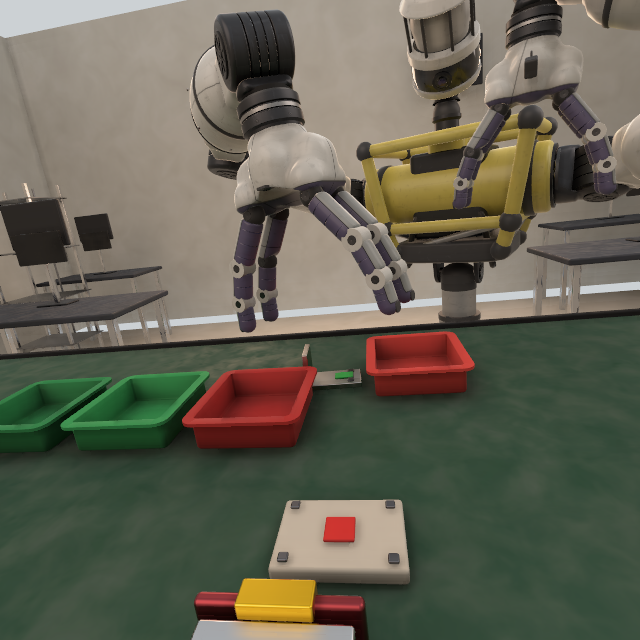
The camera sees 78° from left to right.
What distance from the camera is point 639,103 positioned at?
11.234 ft

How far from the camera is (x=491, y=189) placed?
1014 millimetres

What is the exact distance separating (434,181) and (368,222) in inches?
26.86

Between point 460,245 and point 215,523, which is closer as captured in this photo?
point 215,523

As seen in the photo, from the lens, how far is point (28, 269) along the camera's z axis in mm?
3371

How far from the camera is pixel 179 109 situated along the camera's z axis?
153.33 inches

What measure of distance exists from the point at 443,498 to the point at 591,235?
434.0cm

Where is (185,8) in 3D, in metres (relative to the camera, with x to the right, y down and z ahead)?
(-1.242, -2.876, 3.638)

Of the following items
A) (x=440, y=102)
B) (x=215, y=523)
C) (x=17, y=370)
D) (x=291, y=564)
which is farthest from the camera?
(x=440, y=102)

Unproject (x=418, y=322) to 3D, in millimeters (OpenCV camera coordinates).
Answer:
(847, 21, 3387)

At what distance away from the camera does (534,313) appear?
2217 millimetres

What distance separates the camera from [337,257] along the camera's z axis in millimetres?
4121

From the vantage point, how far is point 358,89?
11.992 feet

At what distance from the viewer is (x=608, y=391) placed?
19.02 inches

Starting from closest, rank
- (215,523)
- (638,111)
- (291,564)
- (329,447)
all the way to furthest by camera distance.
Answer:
(291,564), (215,523), (329,447), (638,111)

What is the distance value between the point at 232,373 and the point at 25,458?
10.60 inches

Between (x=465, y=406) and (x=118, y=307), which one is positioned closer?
(x=465, y=406)

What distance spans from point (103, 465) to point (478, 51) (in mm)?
1158

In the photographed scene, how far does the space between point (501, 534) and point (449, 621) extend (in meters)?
0.085

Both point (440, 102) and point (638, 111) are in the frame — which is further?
point (638, 111)

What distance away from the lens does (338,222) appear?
1.535 feet

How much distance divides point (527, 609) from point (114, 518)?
1.128 feet

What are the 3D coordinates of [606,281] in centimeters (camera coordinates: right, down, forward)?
(281.3, -37.8, 386.9)
